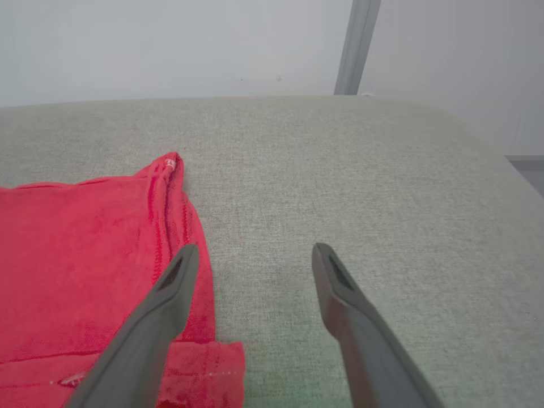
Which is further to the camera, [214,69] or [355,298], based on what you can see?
[214,69]

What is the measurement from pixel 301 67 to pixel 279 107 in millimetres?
221

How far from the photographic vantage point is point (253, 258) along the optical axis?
0.573 feet

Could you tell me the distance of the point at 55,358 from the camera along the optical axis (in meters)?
0.122

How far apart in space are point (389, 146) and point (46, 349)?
295mm

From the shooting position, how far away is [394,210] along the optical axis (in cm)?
21.2

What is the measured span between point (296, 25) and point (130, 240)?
0.429 metres

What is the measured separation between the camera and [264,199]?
20.9cm

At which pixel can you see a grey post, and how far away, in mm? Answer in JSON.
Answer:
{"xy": [356, 45], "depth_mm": 480}

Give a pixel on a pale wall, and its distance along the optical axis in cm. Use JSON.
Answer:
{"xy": [112, 45], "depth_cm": 41.7}

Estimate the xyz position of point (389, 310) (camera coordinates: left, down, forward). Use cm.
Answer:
(-6.5, 5.9, 16.0)

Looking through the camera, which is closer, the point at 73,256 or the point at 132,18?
the point at 73,256

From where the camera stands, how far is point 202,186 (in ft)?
0.702

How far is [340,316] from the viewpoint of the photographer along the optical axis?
0.271 feet

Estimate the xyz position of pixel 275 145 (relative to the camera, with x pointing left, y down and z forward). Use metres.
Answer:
(-0.002, -0.053, 0.259)

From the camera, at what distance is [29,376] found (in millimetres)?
116

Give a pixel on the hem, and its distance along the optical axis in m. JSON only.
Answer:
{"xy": [170, 215], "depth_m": 0.181}

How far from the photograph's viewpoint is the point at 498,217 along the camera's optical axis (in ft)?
0.709

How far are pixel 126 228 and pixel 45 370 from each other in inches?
3.33

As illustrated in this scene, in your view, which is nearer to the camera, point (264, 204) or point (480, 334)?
point (480, 334)
